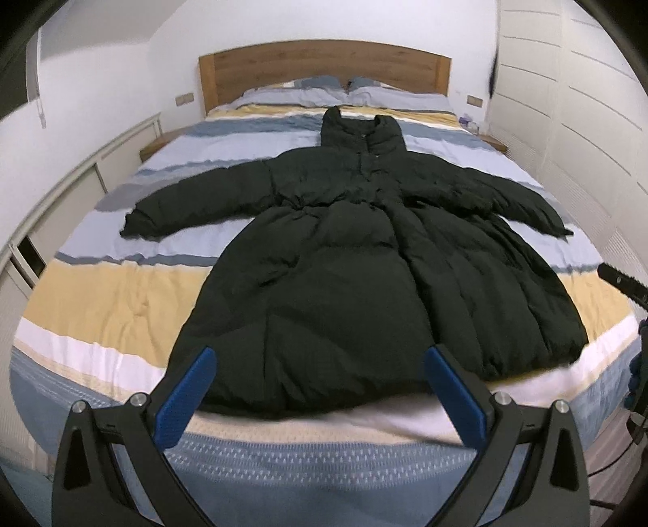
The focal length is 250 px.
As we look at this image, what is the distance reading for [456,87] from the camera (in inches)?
52.55

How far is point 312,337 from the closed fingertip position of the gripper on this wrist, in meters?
0.080

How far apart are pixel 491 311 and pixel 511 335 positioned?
0.122 feet

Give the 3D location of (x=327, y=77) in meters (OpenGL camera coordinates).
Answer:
(0.039, 1.334, -1.311)

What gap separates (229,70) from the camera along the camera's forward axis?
1.228 m

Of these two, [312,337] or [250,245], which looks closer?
[312,337]

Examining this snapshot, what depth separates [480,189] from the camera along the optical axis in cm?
40.3

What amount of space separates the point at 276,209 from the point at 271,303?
0.632 feet

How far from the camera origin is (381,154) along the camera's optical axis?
0.619 m

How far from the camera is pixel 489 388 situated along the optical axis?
22.9cm

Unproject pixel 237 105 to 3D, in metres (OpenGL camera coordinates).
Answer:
(-0.524, 1.050, -1.237)

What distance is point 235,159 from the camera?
26.60 inches

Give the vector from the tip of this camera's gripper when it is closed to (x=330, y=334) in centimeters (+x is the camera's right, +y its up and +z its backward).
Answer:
(0.8, -1.7, -7.7)

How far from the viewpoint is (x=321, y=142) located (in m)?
0.682

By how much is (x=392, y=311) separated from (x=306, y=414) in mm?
126

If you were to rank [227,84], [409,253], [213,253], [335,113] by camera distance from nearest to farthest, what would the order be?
[409,253], [213,253], [335,113], [227,84]

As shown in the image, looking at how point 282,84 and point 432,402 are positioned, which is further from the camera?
point 282,84

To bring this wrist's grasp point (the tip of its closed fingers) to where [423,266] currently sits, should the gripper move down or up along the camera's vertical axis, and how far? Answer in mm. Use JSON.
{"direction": "up", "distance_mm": 41}

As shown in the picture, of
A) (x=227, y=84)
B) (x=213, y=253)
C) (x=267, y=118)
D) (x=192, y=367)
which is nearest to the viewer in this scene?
(x=192, y=367)

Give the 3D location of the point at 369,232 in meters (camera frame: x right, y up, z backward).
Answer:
(0.061, 0.051, -0.310)

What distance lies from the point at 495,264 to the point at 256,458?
36.8 cm

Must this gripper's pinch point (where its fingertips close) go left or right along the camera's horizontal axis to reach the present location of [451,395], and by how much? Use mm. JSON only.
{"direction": "right", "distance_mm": 50}

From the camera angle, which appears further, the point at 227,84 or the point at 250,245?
the point at 227,84

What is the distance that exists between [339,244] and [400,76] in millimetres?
1791

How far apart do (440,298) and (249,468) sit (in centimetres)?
24.7

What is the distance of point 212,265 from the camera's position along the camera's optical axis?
0.364m

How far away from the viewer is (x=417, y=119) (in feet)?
3.750
